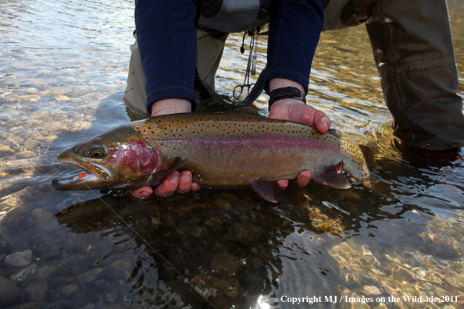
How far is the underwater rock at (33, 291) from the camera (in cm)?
38.9
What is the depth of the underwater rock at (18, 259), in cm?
42.5
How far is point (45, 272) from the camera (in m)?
0.41
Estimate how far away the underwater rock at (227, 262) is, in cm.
45.7
